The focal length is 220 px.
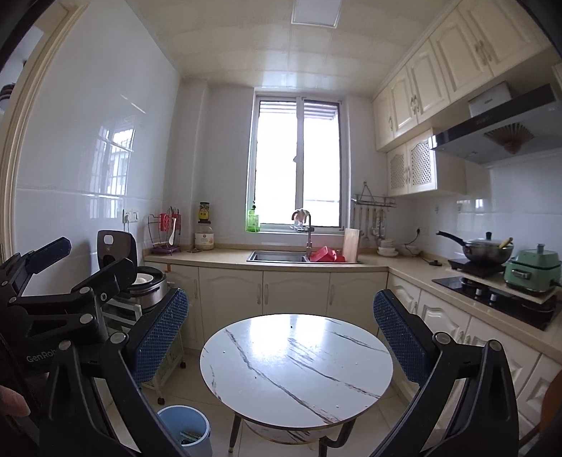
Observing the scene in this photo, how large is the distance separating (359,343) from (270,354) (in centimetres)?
28.2

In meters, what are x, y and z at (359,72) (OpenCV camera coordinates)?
(0.680, -1.338, 1.482)

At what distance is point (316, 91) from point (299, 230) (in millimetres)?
1373

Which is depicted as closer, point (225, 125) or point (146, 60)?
point (146, 60)

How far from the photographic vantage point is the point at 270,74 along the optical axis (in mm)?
1653

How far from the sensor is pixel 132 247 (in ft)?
2.647

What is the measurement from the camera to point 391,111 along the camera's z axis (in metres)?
1.454

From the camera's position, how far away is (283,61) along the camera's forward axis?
146.3cm

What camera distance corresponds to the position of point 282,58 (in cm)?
143.2

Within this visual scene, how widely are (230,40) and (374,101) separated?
4.623 ft

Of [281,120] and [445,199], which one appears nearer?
[445,199]

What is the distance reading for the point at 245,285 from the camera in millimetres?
1303

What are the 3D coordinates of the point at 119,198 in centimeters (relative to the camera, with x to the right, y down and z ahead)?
(-93.1, -17.3, 103.0)

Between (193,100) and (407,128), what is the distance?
1768mm

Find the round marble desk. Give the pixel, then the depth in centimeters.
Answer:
(295, 370), 48.2 centimeters

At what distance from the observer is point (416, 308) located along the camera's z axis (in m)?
0.972

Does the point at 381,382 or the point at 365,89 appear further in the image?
the point at 365,89

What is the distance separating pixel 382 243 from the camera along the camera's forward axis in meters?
1.740
